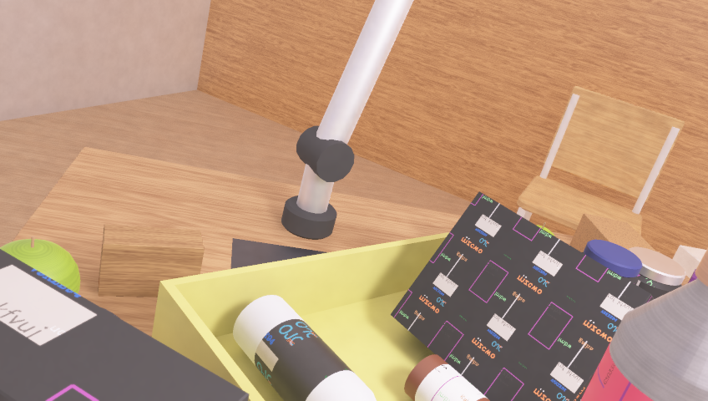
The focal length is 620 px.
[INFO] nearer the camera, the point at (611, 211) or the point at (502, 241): the point at (502, 241)
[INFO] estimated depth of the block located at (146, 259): 626 mm
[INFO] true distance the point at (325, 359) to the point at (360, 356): 122 mm
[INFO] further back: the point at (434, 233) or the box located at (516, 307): the point at (434, 233)
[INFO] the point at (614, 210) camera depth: 2405 mm
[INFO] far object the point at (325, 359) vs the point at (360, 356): the point at (360, 356)
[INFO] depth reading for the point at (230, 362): 475 mm
